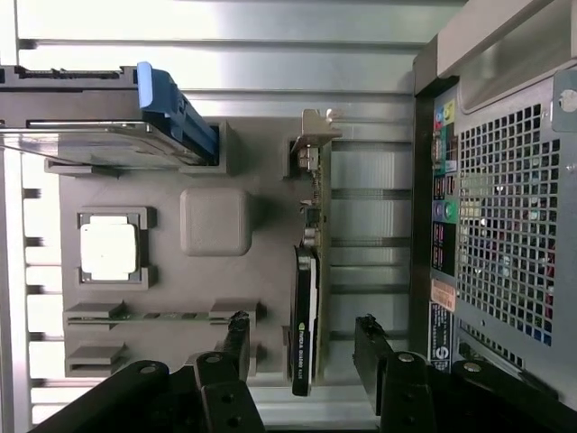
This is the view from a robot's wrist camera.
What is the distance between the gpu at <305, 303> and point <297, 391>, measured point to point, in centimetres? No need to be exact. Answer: 6 cm
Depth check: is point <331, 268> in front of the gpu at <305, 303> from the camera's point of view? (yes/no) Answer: No
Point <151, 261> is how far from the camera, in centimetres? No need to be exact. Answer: 28 cm
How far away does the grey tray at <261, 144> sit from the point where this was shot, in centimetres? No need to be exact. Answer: 29 cm
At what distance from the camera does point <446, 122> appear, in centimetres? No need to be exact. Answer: 25 cm
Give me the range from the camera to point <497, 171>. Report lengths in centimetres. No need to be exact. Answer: 20 cm
